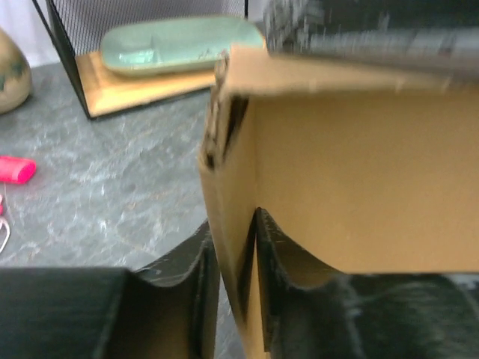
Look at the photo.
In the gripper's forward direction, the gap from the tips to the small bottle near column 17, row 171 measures 105 mm.
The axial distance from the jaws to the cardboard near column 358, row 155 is 14 mm.
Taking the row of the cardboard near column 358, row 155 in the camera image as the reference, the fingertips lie below it.
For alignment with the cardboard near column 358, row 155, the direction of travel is right.
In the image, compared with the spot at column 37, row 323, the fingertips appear higher.
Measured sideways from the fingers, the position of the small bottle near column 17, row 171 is 217 mm left.
